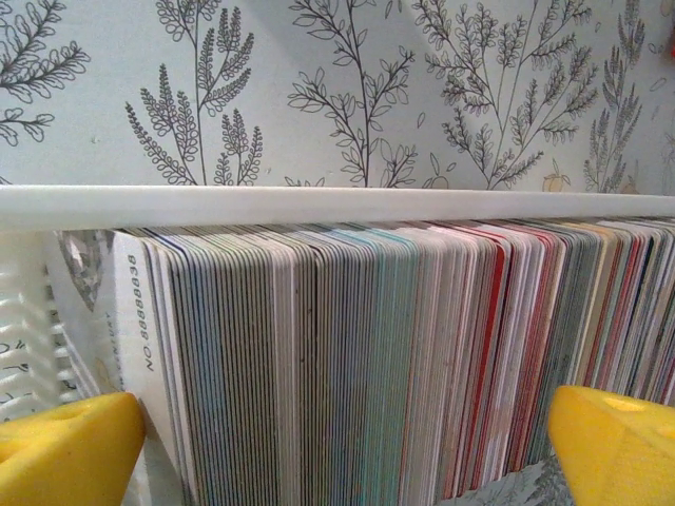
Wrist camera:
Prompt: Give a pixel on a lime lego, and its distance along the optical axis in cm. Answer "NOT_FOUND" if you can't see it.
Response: NOT_FOUND

Prompt: Need depth of the credit cards at (369,359) from the camera. Report lengths in cm. Answer in a sentence. Answer "NOT_FOUND" if you can't see it.
Response: The depth is 9.6 cm.

